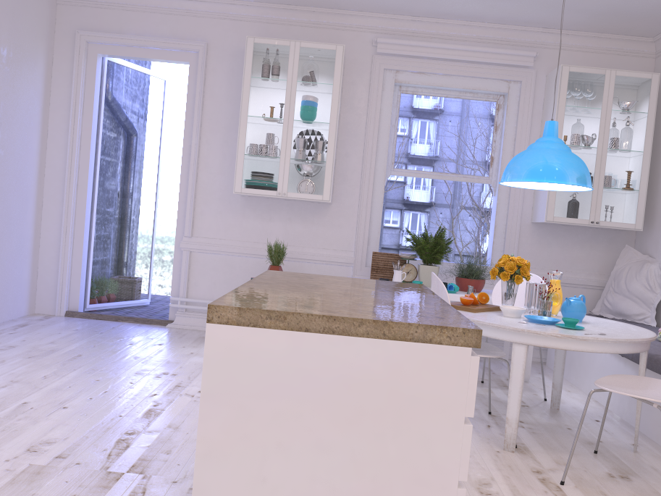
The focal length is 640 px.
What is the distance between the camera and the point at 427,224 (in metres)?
9.09

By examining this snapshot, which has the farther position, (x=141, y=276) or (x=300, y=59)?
(x=141, y=276)

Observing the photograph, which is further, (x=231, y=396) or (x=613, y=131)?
(x=613, y=131)

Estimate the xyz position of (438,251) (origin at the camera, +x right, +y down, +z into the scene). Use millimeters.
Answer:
(875, 30, 5193)

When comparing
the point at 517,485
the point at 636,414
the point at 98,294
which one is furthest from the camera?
the point at 98,294

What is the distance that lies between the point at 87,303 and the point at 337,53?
3.26 meters

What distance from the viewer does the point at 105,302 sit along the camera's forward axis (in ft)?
20.8

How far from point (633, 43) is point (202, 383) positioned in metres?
5.49

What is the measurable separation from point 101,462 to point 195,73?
4.01 m

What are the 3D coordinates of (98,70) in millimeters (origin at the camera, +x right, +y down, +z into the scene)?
(-2107, -1613, 5887)

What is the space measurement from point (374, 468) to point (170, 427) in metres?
1.86

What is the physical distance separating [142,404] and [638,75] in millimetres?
4591

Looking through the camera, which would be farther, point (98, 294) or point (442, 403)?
point (98, 294)

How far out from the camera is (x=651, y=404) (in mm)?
2726

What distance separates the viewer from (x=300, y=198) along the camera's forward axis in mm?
5392

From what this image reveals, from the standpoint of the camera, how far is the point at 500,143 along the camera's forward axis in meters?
5.85

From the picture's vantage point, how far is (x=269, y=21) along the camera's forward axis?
5719mm

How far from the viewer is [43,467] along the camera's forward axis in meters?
2.54

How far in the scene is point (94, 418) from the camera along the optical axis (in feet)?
10.4

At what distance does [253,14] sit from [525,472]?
14.6 ft

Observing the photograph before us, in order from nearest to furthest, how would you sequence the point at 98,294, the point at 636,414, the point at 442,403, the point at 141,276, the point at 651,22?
the point at 442,403
the point at 636,414
the point at 651,22
the point at 98,294
the point at 141,276

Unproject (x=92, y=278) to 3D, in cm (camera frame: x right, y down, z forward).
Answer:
(-227, 29, 615)

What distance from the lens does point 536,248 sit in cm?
574
